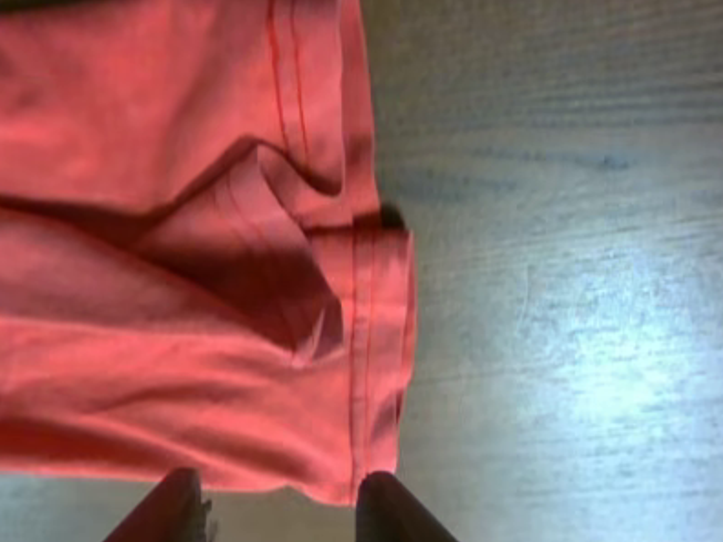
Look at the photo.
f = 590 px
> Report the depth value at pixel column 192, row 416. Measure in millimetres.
About 240mm.
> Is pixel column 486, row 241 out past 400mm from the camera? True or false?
False.
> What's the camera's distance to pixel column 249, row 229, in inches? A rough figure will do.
About 8in.
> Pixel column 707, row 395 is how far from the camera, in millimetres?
About 245mm.
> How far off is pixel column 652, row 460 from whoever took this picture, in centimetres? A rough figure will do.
About 26cm.
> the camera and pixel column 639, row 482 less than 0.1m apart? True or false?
False.
